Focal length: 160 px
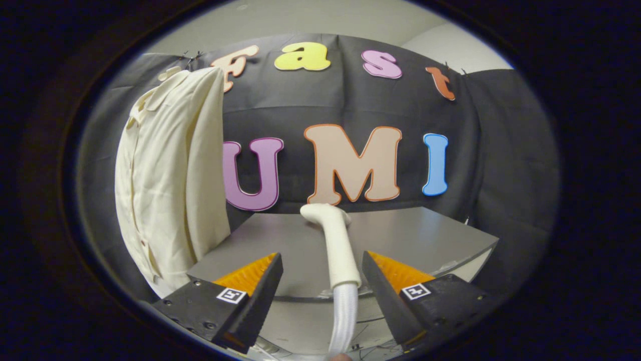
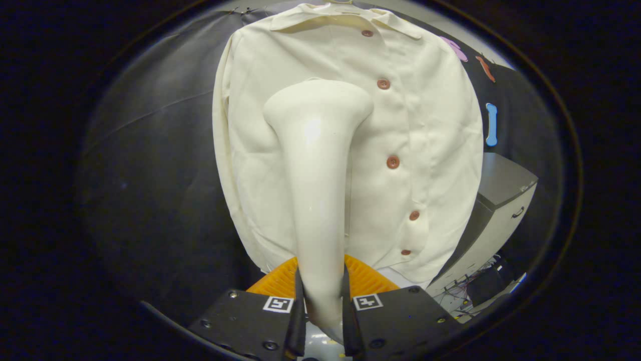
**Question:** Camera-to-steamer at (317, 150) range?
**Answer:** 10 cm.

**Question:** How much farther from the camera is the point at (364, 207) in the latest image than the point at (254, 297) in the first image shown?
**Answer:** 12 cm.

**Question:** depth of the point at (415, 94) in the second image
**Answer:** 14 cm.

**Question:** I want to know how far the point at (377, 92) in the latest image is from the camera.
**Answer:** 14 cm.

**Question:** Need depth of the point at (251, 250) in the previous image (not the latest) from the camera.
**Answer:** 24 cm.

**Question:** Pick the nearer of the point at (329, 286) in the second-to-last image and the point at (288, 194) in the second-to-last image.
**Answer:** The point at (329, 286) in the second-to-last image.

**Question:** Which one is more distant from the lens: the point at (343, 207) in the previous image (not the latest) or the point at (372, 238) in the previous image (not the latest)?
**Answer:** The point at (343, 207) in the previous image (not the latest).

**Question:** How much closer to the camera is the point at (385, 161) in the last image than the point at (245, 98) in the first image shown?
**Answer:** 30 cm.

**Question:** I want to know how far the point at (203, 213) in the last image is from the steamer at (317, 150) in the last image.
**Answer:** 33 cm.

